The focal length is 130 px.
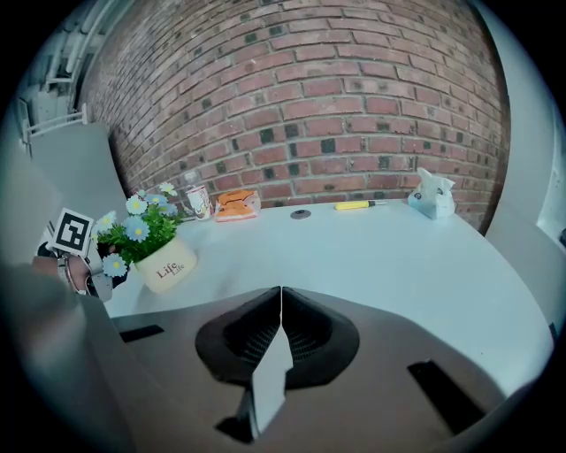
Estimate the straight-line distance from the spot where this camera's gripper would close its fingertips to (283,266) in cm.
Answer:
11.7

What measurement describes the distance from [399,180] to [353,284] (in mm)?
410

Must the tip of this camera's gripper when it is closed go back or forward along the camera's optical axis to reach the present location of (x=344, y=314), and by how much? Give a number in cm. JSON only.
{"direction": "back", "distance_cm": 4.3}

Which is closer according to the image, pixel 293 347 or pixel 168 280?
pixel 293 347

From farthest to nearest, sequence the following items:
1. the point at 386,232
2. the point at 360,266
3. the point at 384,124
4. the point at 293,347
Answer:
1. the point at 384,124
2. the point at 386,232
3. the point at 360,266
4. the point at 293,347

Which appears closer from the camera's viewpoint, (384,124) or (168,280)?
(168,280)

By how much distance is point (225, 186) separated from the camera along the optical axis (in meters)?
0.48

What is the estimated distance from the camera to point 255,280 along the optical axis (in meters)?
0.20

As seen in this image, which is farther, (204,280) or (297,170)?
(297,170)

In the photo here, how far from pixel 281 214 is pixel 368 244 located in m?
0.25

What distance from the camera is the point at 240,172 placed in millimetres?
439

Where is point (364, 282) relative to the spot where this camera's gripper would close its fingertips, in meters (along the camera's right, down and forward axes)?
(0.124, 0.029, 0.056)

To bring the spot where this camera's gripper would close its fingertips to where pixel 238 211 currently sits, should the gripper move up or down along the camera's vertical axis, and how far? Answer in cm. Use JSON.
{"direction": "up", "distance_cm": 9.4}

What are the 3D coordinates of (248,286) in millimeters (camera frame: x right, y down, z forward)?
(-54, 97, 198)

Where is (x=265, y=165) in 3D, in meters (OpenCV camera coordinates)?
(-0.053, -0.193, 0.414)

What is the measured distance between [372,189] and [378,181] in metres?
0.03

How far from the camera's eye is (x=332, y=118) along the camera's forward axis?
30.3cm

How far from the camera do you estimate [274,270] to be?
21.8cm

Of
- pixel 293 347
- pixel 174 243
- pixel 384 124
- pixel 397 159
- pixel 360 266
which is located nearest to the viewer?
pixel 293 347

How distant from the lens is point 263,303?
84 mm

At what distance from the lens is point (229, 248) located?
29.6 centimetres

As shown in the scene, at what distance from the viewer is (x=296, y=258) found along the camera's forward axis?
0.23 m

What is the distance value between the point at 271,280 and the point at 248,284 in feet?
0.12

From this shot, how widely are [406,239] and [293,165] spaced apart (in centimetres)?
35.6

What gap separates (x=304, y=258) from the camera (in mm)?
228

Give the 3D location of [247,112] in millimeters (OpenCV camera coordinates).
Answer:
(-106, -342, 331)

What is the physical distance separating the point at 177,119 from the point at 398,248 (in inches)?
30.61
